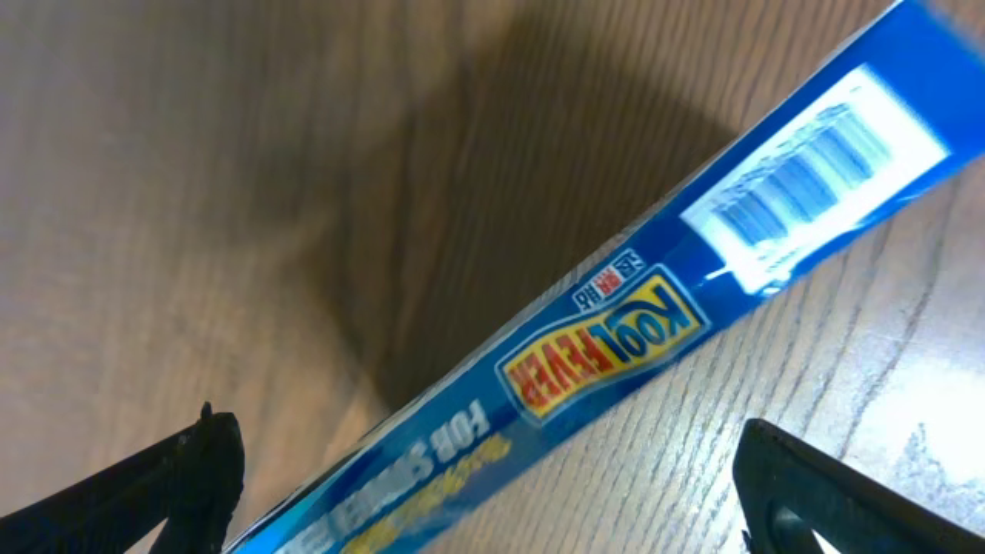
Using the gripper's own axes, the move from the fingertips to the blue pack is 5.8cm to the right, 6.0cm up and 0.5cm forward.
